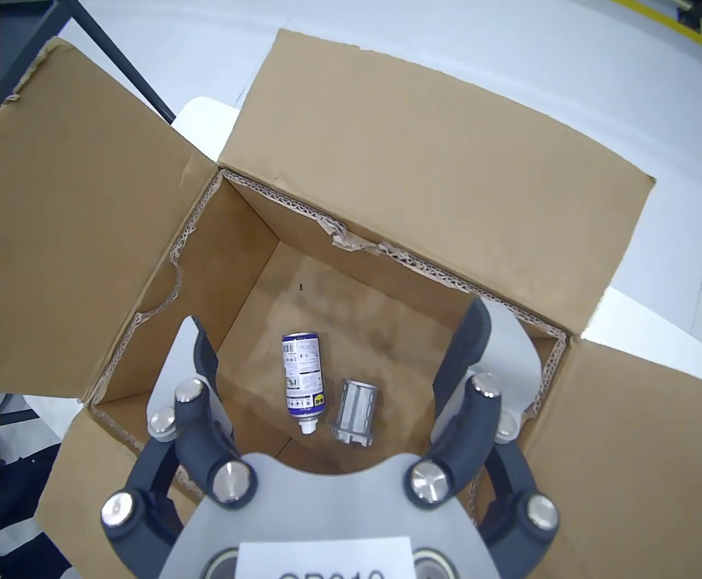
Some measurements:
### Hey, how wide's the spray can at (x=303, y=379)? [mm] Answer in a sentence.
The span of the spray can at (x=303, y=379) from edge to edge is 44 mm.

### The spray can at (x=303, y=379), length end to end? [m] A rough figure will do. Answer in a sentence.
The actual length of the spray can at (x=303, y=379) is close to 0.11 m.

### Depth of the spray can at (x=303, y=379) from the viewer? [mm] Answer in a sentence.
Relative to the camera, the spray can at (x=303, y=379) sits at a depth of 301 mm.

